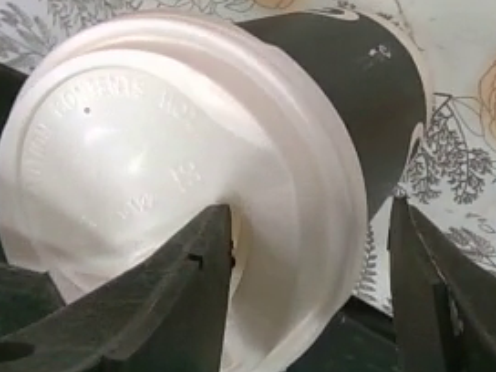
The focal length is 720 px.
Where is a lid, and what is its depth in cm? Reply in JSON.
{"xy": [155, 119], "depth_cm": 15.1}
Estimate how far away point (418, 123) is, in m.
0.24
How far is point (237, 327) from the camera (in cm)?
15.1
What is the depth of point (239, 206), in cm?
14.6
